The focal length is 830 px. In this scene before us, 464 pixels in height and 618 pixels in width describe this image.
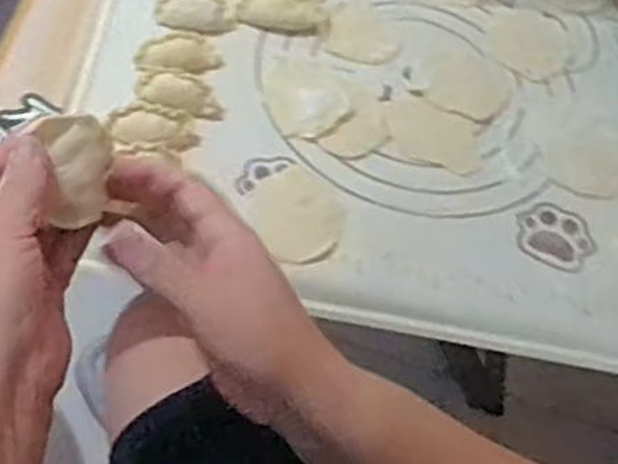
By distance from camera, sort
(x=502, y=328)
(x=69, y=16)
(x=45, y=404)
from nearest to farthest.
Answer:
(x=45, y=404) < (x=502, y=328) < (x=69, y=16)

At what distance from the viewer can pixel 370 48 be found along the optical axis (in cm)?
62.2

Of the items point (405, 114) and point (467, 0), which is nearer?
point (405, 114)

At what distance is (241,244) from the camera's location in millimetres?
381

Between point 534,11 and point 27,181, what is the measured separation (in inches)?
17.84

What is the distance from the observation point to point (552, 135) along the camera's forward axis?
610 millimetres

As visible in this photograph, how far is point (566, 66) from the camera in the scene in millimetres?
651

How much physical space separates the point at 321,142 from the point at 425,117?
0.081 metres

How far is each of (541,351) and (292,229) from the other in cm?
16.8

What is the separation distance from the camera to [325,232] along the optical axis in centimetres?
53.7

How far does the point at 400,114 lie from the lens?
1.958 ft

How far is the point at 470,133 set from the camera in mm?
598

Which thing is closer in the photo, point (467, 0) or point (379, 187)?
point (379, 187)

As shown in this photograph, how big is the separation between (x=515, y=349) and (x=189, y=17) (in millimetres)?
317

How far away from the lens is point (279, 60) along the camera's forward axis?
1.984 ft

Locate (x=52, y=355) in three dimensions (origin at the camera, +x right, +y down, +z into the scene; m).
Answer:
(-0.113, 0.054, 0.356)

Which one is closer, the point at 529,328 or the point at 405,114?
the point at 529,328

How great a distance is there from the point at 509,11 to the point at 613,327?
26.0cm

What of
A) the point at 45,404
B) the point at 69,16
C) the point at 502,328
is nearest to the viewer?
the point at 45,404

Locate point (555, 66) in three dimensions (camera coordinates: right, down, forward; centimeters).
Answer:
(18.4, -12.5, 64.8)

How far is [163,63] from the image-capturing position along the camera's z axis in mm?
571

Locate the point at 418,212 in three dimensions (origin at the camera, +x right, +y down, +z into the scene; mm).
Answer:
(70, -13, 557)

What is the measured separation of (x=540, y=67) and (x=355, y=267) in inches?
9.23
